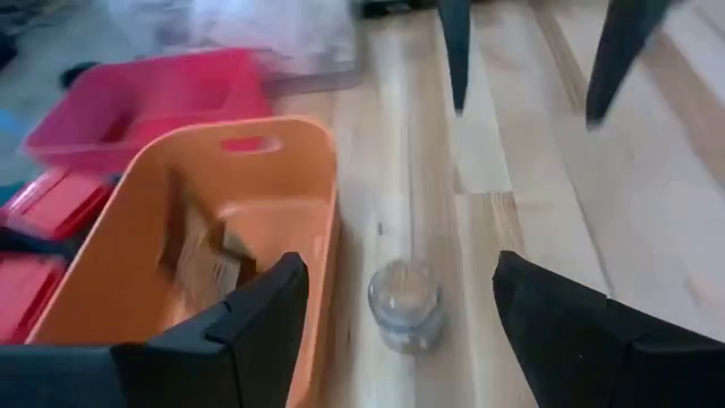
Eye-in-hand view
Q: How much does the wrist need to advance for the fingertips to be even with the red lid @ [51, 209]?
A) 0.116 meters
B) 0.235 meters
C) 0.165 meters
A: A
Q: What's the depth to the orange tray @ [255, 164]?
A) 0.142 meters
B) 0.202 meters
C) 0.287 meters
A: C
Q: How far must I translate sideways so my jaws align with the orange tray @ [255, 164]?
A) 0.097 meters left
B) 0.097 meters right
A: A
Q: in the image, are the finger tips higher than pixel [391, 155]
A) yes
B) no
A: B
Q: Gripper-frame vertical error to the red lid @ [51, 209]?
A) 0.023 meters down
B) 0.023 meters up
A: A
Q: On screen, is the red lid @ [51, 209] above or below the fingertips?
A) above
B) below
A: A
